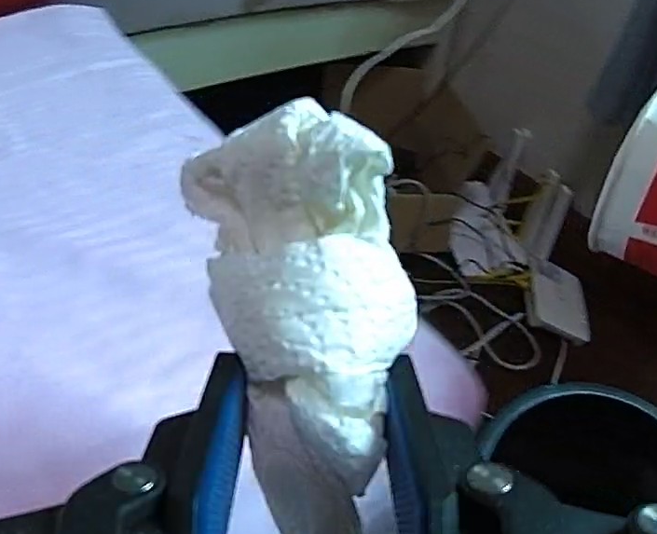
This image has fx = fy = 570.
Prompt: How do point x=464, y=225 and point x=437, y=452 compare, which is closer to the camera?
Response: point x=437, y=452

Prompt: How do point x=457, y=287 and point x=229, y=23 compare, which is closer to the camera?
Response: point x=229, y=23

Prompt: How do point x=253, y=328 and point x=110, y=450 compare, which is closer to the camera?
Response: point x=253, y=328

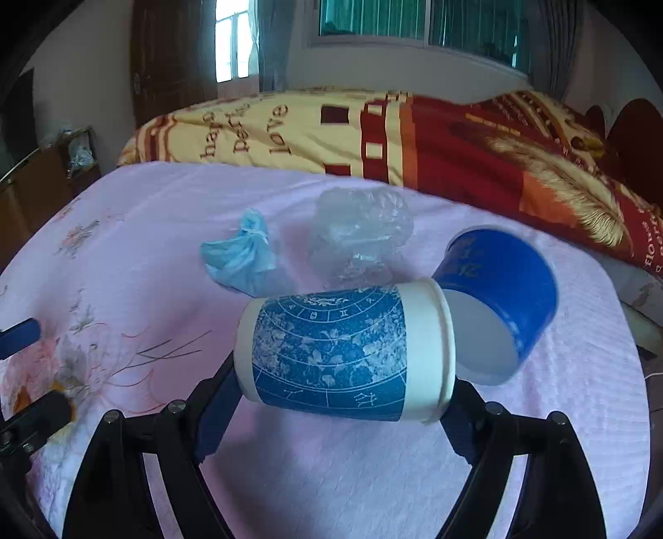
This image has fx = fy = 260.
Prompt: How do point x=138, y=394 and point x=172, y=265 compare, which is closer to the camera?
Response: point x=138, y=394

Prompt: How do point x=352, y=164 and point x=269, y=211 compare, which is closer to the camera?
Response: point x=269, y=211

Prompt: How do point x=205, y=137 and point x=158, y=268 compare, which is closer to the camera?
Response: point x=158, y=268

